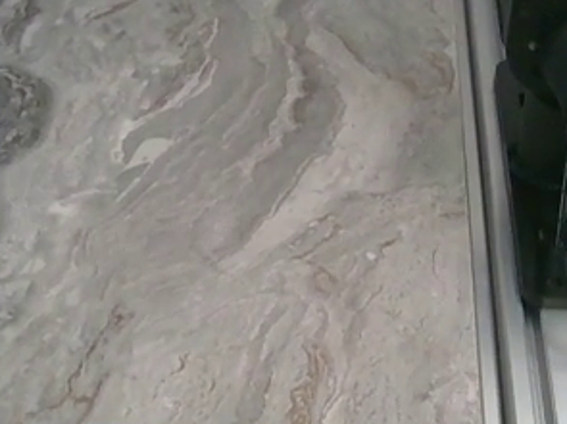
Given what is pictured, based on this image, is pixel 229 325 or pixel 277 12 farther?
pixel 277 12

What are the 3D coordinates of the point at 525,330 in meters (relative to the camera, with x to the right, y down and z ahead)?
(0.124, 0.061, 0.385)

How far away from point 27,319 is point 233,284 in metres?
0.12

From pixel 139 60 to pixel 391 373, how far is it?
12.75 inches

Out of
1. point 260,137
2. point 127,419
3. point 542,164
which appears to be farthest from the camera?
point 260,137

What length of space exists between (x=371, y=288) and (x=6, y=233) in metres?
0.23

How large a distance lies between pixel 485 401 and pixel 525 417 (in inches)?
0.76

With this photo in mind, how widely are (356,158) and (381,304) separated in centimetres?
11.4

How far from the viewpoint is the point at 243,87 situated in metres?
0.54

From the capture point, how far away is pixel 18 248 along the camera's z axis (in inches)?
17.81

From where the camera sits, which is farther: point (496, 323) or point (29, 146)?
point (29, 146)

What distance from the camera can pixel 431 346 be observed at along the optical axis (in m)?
0.38

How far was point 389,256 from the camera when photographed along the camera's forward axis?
421mm

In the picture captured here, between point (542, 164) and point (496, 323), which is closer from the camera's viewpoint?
point (496, 323)

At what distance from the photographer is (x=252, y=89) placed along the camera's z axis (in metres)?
0.54

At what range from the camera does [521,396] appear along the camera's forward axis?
14.02 inches

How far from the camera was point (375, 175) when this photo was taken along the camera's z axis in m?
0.47

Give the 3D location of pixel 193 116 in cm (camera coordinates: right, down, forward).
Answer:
(-6.2, -6.5, 52.1)

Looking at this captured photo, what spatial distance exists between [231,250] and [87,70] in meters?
0.22

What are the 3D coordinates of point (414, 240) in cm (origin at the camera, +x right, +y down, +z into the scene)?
(7.3, 1.7, 42.7)

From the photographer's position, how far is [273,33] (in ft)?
1.90

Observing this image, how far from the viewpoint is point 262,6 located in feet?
1.99

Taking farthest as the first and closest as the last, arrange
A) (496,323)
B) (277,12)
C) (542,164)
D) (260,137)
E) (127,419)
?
1. (277,12)
2. (260,137)
3. (542,164)
4. (496,323)
5. (127,419)
